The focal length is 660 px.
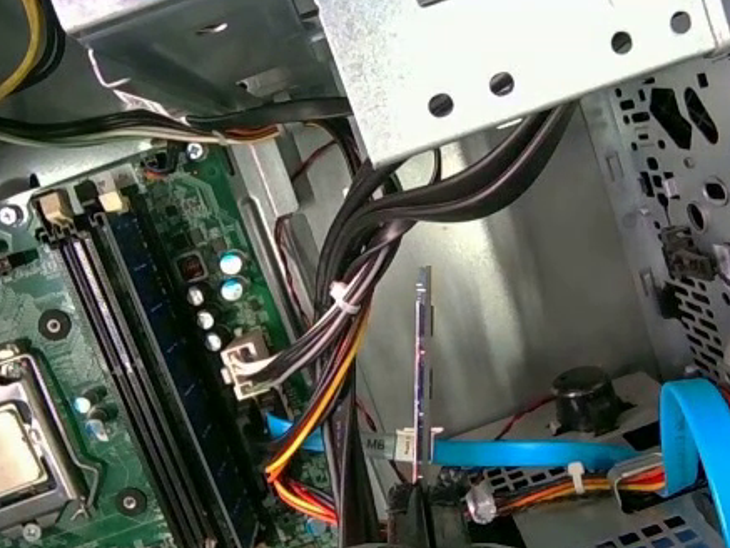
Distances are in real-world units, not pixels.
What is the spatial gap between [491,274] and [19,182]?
0.18 meters

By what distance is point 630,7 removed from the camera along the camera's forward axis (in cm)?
10.3

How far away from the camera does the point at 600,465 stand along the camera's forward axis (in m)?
0.24

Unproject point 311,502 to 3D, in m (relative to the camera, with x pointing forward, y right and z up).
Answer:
(0.238, -0.019, -0.081)

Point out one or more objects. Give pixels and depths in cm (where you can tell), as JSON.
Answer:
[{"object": "drive cage", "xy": [537, 22], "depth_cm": 10.5}, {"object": "memory stick", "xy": [425, 370]}]

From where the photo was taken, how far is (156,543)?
266 mm

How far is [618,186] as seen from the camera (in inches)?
10.22

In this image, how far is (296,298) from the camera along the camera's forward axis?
0.846ft

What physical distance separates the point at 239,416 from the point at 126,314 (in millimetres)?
57

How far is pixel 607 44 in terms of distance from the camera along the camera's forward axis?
0.342 feet

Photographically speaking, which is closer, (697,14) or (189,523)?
(697,14)

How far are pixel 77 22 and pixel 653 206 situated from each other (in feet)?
0.69

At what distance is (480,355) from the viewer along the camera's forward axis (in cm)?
28.1

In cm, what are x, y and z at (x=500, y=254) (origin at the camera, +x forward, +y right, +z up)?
(27.3, 5.6, 0.8)

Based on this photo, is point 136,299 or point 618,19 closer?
point 618,19

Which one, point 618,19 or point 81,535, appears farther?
point 81,535

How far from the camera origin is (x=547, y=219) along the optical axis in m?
0.27
